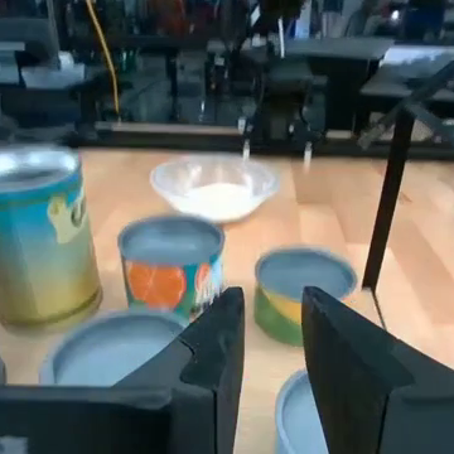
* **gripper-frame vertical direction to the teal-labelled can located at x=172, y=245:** Down
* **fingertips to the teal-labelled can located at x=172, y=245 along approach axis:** 147 mm
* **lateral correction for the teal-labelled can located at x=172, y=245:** Left
